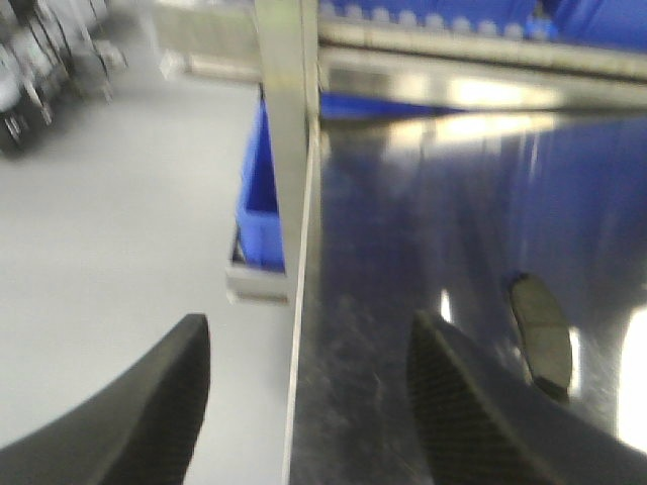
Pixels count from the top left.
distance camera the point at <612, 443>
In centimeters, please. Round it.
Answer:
7 centimeters
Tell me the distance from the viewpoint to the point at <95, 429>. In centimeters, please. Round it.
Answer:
7 centimeters
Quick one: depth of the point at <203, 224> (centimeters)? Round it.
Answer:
153 centimeters
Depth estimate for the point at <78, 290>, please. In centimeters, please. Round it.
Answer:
139 centimeters
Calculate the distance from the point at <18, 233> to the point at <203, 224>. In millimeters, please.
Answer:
567 millimeters
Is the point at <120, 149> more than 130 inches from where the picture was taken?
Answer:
no
